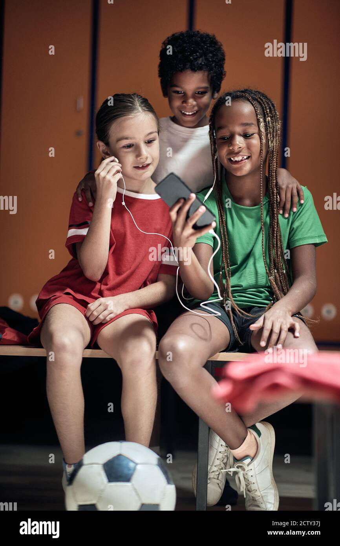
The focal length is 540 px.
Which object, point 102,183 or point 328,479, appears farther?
point 102,183

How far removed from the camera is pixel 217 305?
136cm

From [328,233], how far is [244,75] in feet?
2.60

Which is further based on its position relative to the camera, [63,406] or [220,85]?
[220,85]

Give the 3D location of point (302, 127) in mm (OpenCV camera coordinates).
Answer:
(588, -645, 2371)

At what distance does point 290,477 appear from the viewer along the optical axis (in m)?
1.74

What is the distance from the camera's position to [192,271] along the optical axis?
1.25 m

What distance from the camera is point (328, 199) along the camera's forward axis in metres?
2.38

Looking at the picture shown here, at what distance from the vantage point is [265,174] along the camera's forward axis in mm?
1519

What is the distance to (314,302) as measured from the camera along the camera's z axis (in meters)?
2.35

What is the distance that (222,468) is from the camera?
1.29 metres

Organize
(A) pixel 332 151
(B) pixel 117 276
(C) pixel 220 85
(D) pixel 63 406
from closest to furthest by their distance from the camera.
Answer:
(D) pixel 63 406
(B) pixel 117 276
(C) pixel 220 85
(A) pixel 332 151

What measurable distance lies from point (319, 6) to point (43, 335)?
1973mm

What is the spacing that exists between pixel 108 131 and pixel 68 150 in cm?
108

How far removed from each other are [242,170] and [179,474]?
3.29 ft

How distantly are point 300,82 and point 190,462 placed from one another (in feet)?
5.44

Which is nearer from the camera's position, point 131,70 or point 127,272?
point 127,272

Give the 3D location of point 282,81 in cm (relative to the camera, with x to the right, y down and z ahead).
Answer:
(50, -85, 237)

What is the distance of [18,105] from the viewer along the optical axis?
2.45 meters

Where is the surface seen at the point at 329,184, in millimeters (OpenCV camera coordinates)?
(708, -394, 2373)

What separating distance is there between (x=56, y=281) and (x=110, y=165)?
336 mm

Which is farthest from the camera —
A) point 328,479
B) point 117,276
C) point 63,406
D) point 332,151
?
point 332,151

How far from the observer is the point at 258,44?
2.37m
